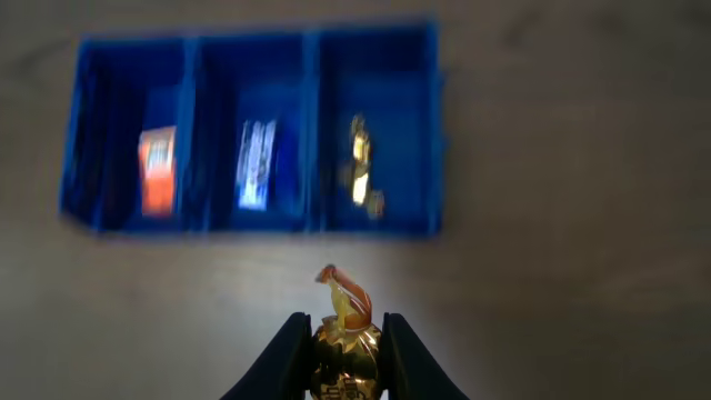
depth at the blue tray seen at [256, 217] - 33.2 cm.
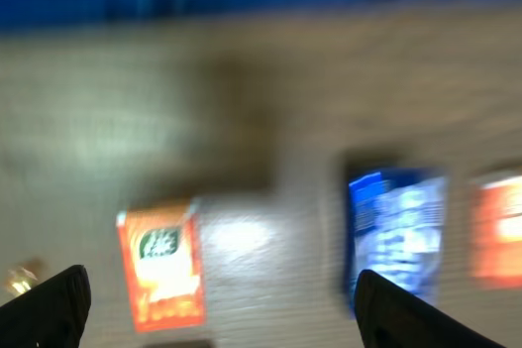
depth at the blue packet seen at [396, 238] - 15.5 cm.
